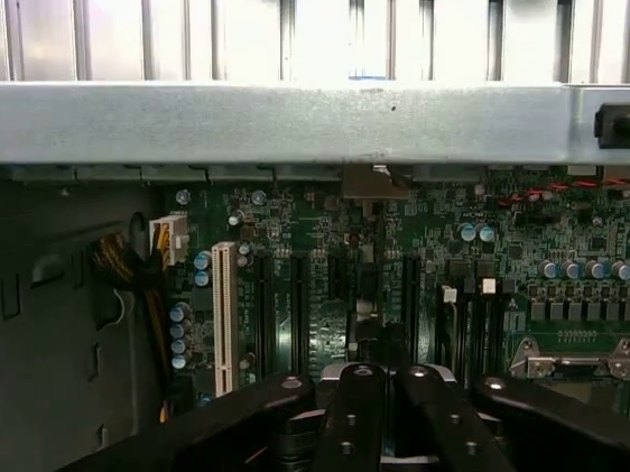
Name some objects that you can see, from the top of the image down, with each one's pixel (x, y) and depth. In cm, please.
1. white power connector: [177, 225], 22.8 cm
2. blue capacitor: [468, 231], 23.7 cm
3. blue capacitor: [487, 233], 23.4 cm
4. white expansion slot: [223, 253], 23.1 cm
5. blue capacitor: [202, 261], 23.7 cm
6. black ram slot: [299, 265], 23.5 cm
7. black ram slot: [336, 265], 24.0 cm
8. blue capacitor: [547, 269], 23.8 cm
9. black ram slot: [263, 278], 23.9 cm
10. blue capacitor: [202, 278], 23.8 cm
11. black ram slot: [410, 292], 24.1 cm
12. black ram slot: [497, 303], 24.0 cm
13. black ram slot: [479, 306], 24.1 cm
14. blue capacitor: [181, 311], 24.0 cm
15. black ram slot: [461, 348], 24.4 cm

